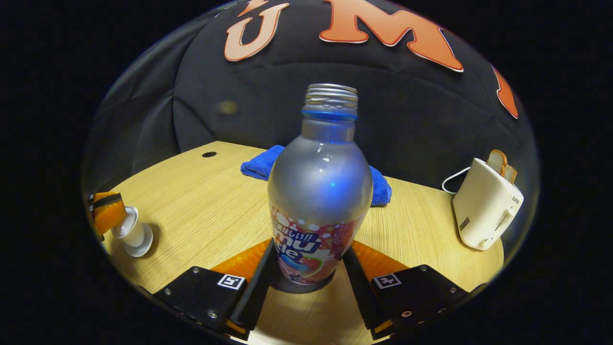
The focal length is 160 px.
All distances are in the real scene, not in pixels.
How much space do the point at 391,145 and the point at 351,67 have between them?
210 millimetres

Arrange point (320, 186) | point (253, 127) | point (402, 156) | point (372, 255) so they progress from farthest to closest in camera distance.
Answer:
point (253, 127)
point (402, 156)
point (372, 255)
point (320, 186)

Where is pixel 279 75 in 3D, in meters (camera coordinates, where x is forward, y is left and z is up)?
(0.298, 0.070, 0.283)

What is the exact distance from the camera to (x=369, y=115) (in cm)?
27.9

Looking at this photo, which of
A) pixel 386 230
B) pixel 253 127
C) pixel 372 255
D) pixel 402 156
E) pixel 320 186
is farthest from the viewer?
pixel 253 127

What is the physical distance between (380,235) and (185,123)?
751 mm

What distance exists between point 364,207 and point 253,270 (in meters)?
0.081

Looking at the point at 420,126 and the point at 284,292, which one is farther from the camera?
the point at 420,126

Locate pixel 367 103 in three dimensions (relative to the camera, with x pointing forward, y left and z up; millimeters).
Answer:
(263, -122, 168)

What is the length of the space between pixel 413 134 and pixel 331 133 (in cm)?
30.0

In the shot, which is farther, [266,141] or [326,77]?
[266,141]

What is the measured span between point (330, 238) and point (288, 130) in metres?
0.376

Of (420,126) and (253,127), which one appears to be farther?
(253,127)

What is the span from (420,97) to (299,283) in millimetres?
380

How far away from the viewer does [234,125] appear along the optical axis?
1.504 ft

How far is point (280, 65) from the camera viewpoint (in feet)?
0.906

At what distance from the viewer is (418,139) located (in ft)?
0.850

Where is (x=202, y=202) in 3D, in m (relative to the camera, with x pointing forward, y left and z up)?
(0.228, 0.191, -0.054)

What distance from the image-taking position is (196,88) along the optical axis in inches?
13.99

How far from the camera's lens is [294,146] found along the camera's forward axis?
2.86 inches

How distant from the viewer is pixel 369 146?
323mm

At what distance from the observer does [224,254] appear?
0.145 m

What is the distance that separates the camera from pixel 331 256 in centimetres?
8.3
